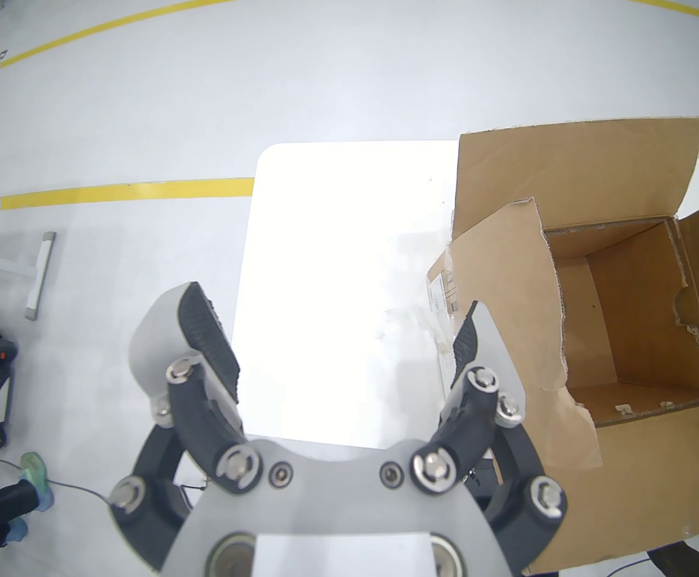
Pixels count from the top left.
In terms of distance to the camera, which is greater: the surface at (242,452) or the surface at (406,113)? The surface at (406,113).
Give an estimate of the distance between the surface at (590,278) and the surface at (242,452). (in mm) 611mm.
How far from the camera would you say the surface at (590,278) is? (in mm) 444mm.
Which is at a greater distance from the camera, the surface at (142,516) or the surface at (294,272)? The surface at (294,272).
